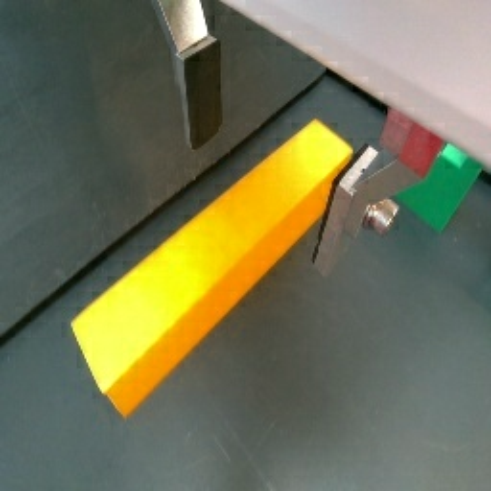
the long yellow-orange rectangular bar length: 19.6cm
d(the long yellow-orange rectangular bar at (137, 330), the green stepped block at (436, 200)): 21.8cm
